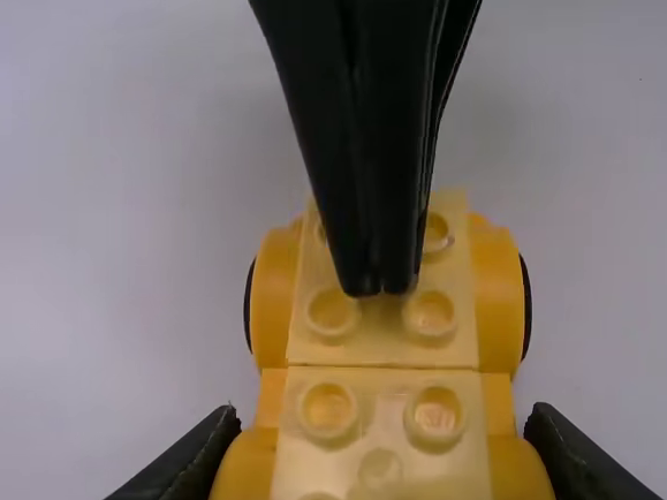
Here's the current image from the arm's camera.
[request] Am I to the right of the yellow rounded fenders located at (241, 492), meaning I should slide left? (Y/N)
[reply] Y
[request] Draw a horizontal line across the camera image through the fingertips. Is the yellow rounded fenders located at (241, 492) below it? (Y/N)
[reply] Y
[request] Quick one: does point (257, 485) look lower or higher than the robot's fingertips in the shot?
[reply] lower
